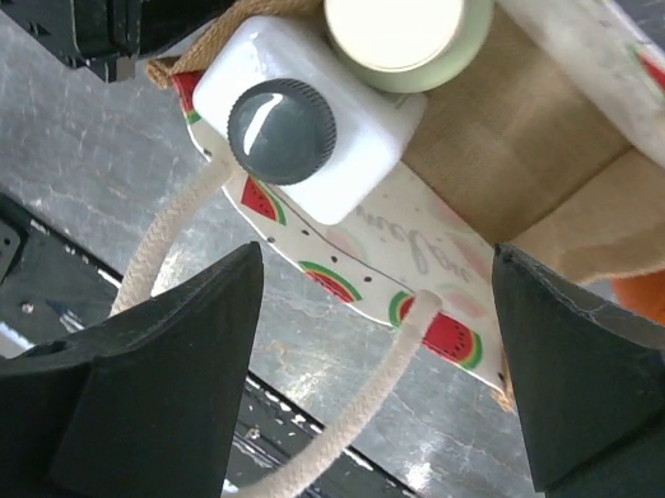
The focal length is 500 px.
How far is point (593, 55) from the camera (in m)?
0.236
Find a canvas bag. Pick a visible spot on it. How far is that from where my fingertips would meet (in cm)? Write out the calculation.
Where the fingertips would meet: pixel (375, 260), depth ≈ 14.9 cm
Canvas bag: pixel (533, 154), depth ≈ 32.8 cm
Ahead = object depth − fingertip depth = 32.8 − 14.9 = 17.9 cm
Right of the fingertips ≈ 10.1 cm
Down from the fingertips ≈ -4.9 cm
Straight-line distance = √(ahead² + right² + down²) = √(17.9² + 10.1² + (-4.9)²) = 21.1 cm
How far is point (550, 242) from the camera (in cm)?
25.7
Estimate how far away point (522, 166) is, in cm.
33.1
